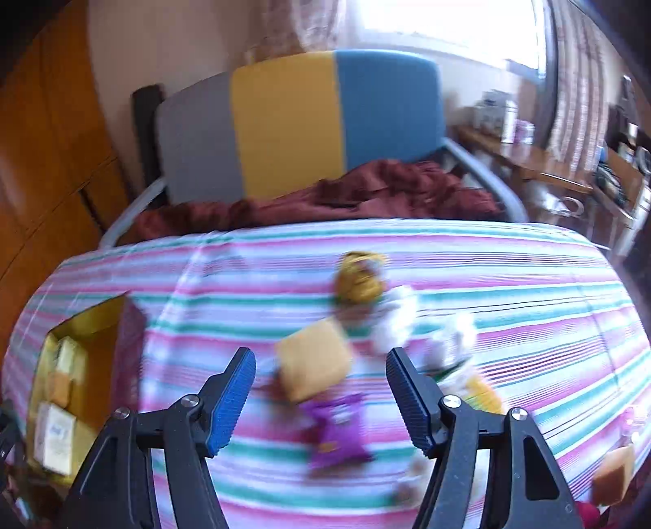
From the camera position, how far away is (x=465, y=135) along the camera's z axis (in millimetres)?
813

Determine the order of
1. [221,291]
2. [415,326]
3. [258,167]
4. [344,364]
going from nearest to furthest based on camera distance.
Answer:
[344,364]
[415,326]
[221,291]
[258,167]

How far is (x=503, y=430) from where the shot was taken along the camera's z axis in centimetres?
5.8

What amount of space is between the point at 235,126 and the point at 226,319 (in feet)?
2.558

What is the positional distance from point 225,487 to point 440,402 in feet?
0.710

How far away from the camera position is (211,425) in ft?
0.217

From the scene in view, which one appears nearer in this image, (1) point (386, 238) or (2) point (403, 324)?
(2) point (403, 324)

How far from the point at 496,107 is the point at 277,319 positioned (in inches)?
47.39

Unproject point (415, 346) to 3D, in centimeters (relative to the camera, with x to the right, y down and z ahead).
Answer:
(10.4, 6.7, 25.3)

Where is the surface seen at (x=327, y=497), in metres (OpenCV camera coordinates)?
(0.006, 0.183, 0.157)

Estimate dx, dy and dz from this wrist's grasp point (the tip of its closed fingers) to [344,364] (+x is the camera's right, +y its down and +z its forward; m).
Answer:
(0.021, 0.035, 0.086)

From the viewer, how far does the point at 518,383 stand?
0.648 feet

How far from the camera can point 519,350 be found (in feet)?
0.734

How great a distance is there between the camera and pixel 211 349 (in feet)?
0.889

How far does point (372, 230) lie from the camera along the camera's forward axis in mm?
392

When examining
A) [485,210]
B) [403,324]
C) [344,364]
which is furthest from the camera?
[485,210]

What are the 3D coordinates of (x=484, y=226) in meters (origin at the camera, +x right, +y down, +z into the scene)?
(0.302, -0.106, 0.380)

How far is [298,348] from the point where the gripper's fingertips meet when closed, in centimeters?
10.3

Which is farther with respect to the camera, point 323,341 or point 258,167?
point 258,167

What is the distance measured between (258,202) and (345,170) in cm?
50.4

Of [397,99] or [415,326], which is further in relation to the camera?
[397,99]

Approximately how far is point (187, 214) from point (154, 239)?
103mm

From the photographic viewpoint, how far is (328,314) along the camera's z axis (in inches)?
11.57

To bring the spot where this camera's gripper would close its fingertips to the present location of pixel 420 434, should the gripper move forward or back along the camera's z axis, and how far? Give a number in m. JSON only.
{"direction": "back", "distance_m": 0.062}

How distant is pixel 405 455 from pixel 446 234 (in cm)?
33.3

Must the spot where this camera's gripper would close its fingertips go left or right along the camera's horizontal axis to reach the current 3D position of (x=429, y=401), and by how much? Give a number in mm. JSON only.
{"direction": "right", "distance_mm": 37}

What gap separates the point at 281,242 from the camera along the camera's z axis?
393 millimetres
